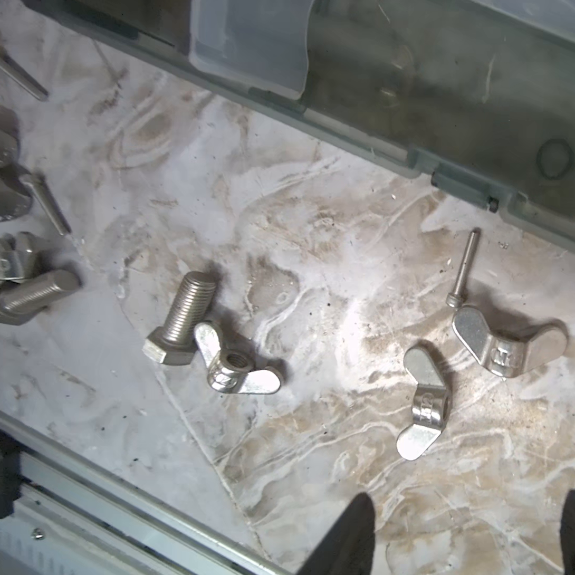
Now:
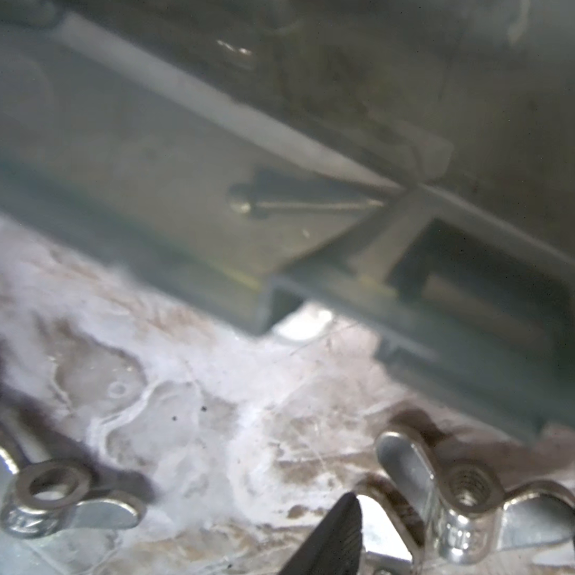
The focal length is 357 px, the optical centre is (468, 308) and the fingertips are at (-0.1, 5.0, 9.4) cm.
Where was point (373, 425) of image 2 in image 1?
[423, 303]
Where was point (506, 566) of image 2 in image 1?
[503, 404]
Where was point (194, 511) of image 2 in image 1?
[310, 386]
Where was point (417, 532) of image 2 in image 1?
[449, 380]
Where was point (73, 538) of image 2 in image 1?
[225, 423]
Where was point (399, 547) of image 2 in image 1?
[439, 383]
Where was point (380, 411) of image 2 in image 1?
[427, 293]
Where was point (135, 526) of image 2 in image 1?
[272, 399]
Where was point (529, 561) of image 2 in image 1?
[517, 397]
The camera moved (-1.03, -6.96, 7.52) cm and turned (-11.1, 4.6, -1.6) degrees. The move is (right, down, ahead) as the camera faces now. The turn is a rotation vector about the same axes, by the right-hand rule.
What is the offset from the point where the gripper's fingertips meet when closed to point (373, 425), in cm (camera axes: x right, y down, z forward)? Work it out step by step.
Match in image 1: (423, 303)
Lens distortion: small
Corrected for the turn = (423, 303) rotated by (11.1, -4.6, 1.6) degrees = (393, 230)
Disparity in y = 230 − 425 = -195 px
Pixels from centre = 230 − 308 = -78 px
Depth = (focal length × move down − pixels from centre × move ahead) ÷ disparity = (357 × (-6.96) − (-78) × 7.52) ÷ (-195) = (-2484.72 − (-586.56)) ÷ (-195) = -1898.16 ÷ (-195) = 9.7 cm
Right of the camera ≈ -2.6 cm
Down from the camera ≈ 3.0 cm
Offset = (right, down, depth) − fingertips = (-2.6, 3.0, 9.7) − (-0.1, 5.0, 9.4) = (-2.5, -2.0, 0.3) cm
Would the fingertips close on that exact spot? maybe
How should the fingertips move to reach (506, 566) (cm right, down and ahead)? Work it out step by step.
Match in image 1: (503, 404)
Lens distortion: small
Corrected for the turn = (503, 404) rotated by (11.1, -4.6, 1.6) degrees = (472, 333)
Disparity in y = 333 − 566 = -233 px
Pixels from centre = 333 − 308 = 25 px
Depth = (focal length × move down − pixels from centre × move ahead) ÷ disparity = (357 × (-6.96) − 25 × 7.52) ÷ (-233) = (-2484.72 − 188) ÷ (-233) = -2672.72 ÷ (-233) = 11.5 cm
Right of the camera ≈ 1.2 cm
Down from the camera ≈ 7.8 cm
Offset = (right, down, depth) − fingertips = (1.2, 7.8, 11.5) − (-0.1, 5.0, 9.4) = (1.3, 2.8, 2.1) cm
Would the fingertips close on that exact spot? no
